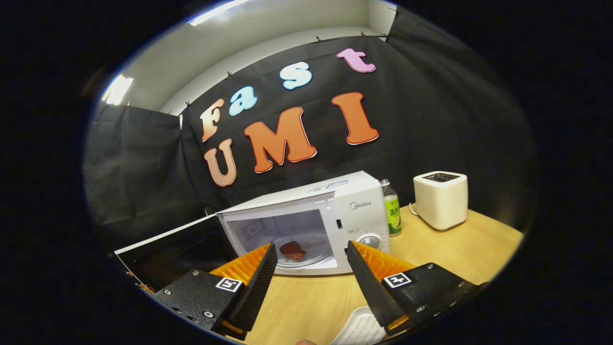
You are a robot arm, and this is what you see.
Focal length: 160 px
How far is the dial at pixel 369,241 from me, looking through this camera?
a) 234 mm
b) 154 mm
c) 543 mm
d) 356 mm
a) 234 mm

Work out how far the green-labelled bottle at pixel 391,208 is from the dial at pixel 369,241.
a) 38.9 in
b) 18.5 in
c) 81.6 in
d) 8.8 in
d) 8.8 in

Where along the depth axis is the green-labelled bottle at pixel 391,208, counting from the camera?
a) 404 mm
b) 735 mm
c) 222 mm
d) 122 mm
a) 404 mm

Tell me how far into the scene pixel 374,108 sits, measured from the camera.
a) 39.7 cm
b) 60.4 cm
b) 60.4 cm

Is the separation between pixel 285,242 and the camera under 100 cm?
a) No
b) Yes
b) Yes

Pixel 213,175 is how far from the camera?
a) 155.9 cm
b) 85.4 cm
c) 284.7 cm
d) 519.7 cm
b) 85.4 cm

